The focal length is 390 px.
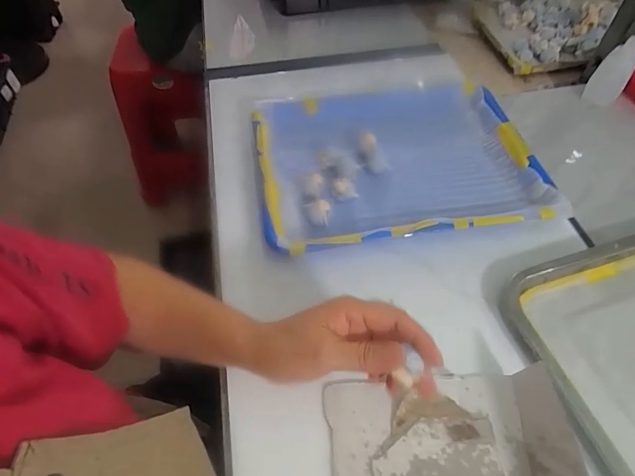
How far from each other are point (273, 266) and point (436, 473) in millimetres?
261

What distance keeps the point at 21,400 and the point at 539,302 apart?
416 millimetres

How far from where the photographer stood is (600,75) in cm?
57.2

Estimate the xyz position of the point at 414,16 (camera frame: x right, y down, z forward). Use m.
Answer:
(0.190, -0.434, 0.773)

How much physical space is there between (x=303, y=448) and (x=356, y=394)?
0.201 ft

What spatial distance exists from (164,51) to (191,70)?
0.08 m

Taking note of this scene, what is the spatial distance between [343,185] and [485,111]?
24.8 cm

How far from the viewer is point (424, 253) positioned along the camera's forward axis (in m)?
0.43

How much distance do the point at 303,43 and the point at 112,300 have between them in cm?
68.3

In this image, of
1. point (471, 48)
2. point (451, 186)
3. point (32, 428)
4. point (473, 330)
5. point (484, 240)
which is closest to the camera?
point (32, 428)

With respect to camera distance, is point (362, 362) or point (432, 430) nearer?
point (362, 362)

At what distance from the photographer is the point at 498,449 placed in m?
0.32

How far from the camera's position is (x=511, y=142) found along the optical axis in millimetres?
504

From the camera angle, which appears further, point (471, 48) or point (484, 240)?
point (471, 48)

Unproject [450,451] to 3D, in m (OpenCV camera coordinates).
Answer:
(0.107, 0.171, 0.316)

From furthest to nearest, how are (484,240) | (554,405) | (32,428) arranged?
(484,240), (554,405), (32,428)

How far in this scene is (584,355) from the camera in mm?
369

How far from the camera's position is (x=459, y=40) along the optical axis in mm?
713

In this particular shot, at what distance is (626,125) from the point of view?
21.43 inches

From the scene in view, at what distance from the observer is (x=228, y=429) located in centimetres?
34.1

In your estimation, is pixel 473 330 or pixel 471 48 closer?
pixel 473 330

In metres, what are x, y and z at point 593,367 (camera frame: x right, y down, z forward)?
(0.253, 0.120, 0.363)

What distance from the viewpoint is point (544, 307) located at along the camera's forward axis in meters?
0.39
